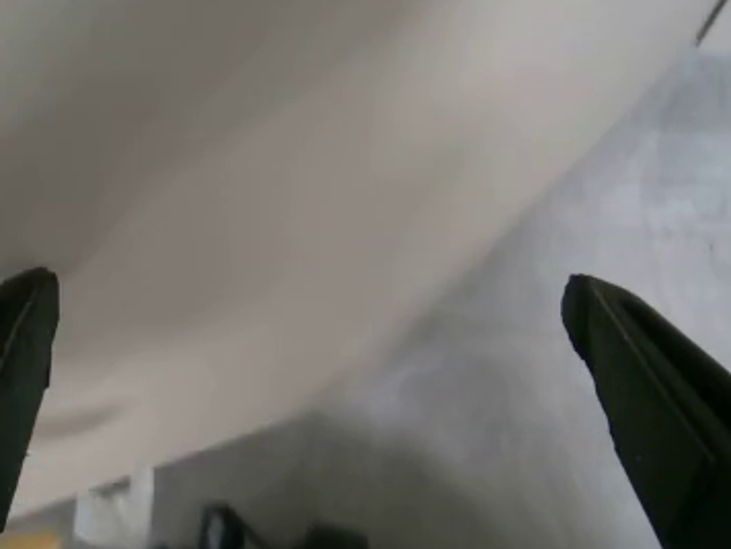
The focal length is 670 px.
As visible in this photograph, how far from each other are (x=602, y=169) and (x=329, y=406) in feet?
1.148

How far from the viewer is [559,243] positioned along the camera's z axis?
0.670 m

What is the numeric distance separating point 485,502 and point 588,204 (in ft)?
0.981

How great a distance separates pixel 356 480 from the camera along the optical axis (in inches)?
27.39

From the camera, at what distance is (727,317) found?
2.081 ft

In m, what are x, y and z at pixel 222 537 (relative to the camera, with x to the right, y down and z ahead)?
(-0.113, 0.208, 0.513)

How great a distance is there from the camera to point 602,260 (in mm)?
661

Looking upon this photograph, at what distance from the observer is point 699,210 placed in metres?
0.648

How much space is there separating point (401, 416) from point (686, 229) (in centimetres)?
31.0

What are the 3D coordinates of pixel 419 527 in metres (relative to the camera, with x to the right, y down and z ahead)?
(0.053, 0.254, 0.679)

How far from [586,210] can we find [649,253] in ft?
0.220

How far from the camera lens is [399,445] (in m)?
0.688

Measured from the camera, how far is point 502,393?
669 millimetres

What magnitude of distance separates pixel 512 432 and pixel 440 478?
83mm

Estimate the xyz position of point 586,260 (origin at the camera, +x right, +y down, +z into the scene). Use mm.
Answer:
(201, -12, 665)

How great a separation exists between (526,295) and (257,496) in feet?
1.153

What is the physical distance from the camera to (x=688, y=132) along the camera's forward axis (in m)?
0.657

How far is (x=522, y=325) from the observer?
670 millimetres
